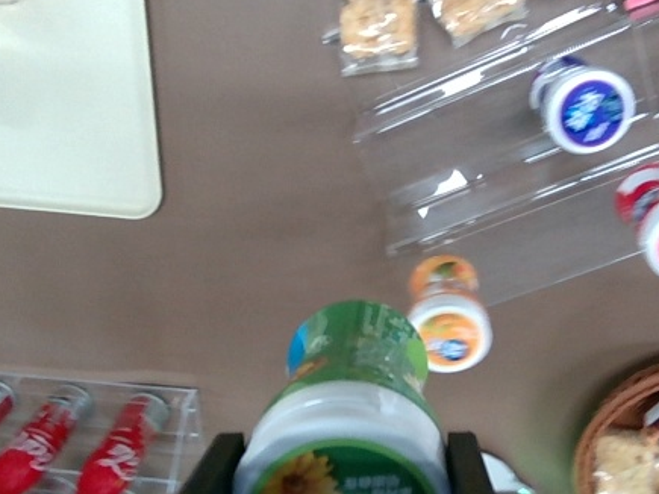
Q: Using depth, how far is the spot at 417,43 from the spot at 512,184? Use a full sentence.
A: As the crow flies, the spot at 417,43 to the spot at 512,184 is 17.6 centimeters.
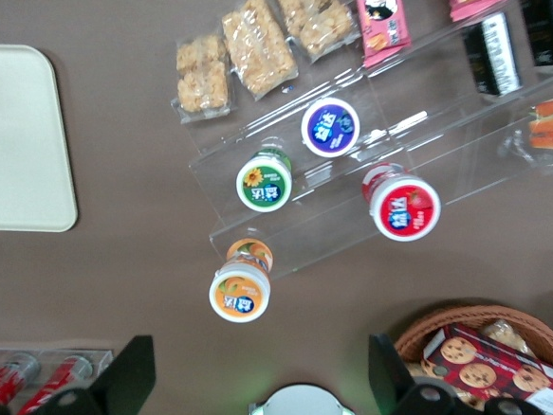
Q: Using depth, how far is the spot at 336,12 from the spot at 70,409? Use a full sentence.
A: As the crow flies, the spot at 336,12 to the spot at 70,409 is 44.3 centimeters.
